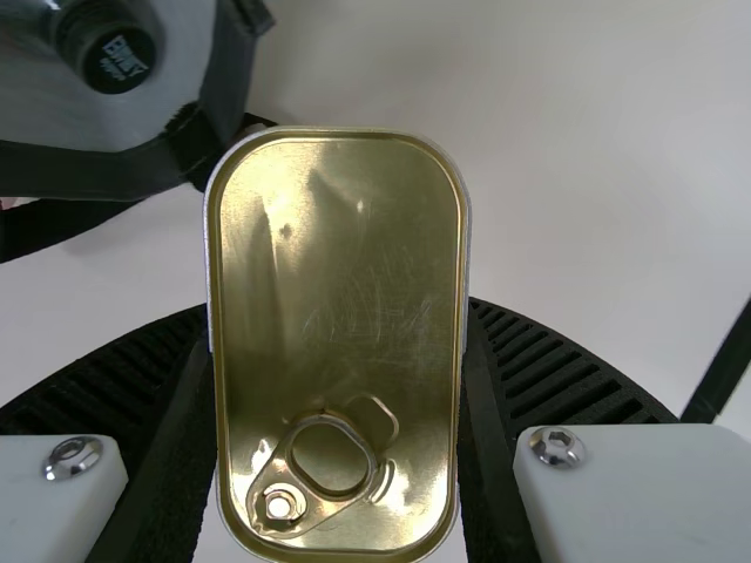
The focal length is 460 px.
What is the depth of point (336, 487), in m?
0.095
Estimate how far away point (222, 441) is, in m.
0.095
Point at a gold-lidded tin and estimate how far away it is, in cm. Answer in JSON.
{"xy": [337, 228], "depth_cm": 9.2}
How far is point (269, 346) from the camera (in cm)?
9.4
